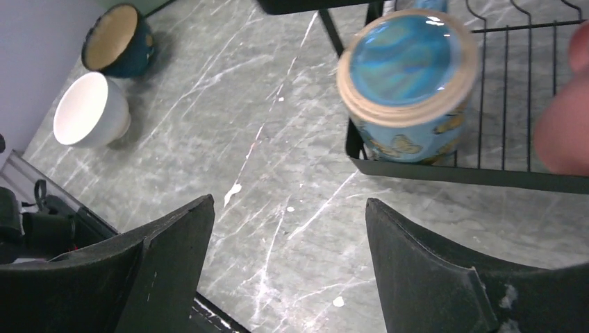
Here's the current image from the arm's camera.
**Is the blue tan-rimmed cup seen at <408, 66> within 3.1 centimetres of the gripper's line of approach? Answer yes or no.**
no

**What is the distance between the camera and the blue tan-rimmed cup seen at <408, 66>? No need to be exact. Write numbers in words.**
eighteen centimetres

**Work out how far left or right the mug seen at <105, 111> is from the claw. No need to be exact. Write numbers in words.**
twenty-seven centimetres to the left

